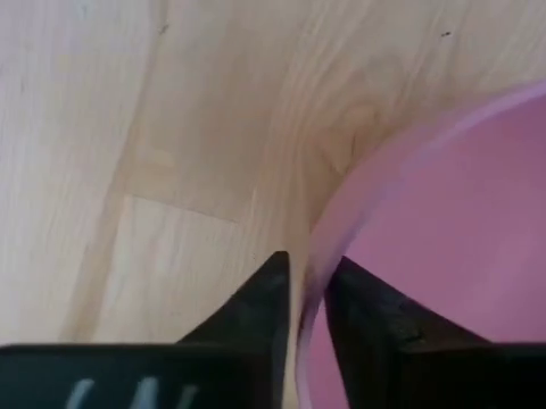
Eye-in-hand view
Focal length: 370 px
the spot at pixel <110, 327> farther than the spot at pixel <489, 203> by ... 0.026 m
depth of the spot at pixel <433, 166> ... 0.134 m
straight-line distance the spot at pixel <489, 203> to the spot at pixel <437, 297> ... 0.044 m
the spot at pixel <272, 59> camera depth ... 0.139 m
the spot at pixel <516, 27> distance from lens ... 0.146 m
the spot at pixel <429, 48> distance from viewpoint ... 0.144 m
